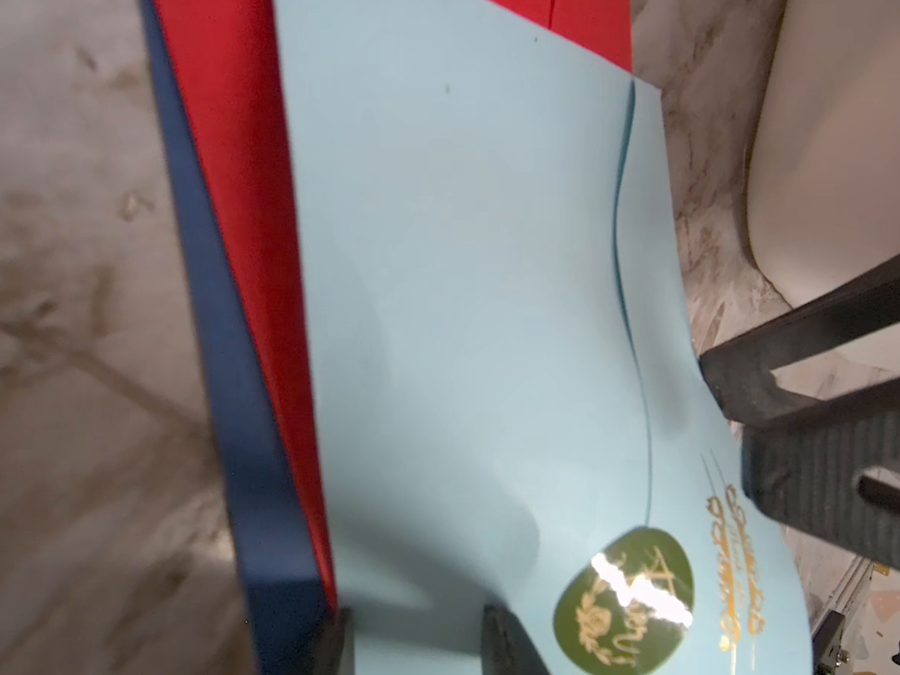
Moving from the green seal to the light blue envelope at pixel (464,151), does the horizontal pixel coordinate increase?
Answer:
no
A curtain drawn sideways across the camera's view hides the green seal sooner than the light blue envelope. Was it drawn from the right or left?
Answer:
right
If you crop this photo from the top edge downward, is the light blue envelope the last of the two to be cut away, compared with the green seal?
Answer:
no
Going from the bottom of the image toward the top, which do you get to later: the light blue envelope or the green seal?
Answer:
the light blue envelope
